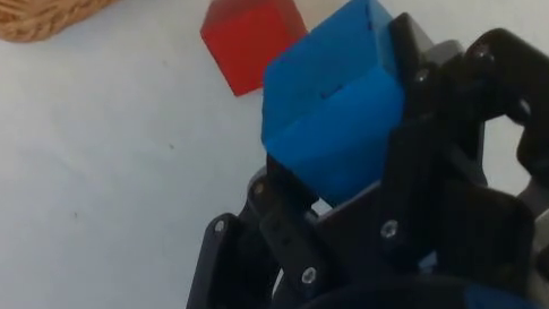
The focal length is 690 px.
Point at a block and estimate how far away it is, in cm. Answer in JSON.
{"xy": [252, 22], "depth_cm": 40.2}
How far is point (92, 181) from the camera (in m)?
0.548
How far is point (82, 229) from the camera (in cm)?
58.0
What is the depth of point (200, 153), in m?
0.523
